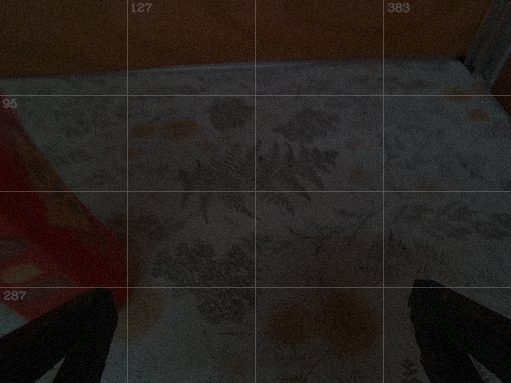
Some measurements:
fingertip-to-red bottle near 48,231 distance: 4.5 inches
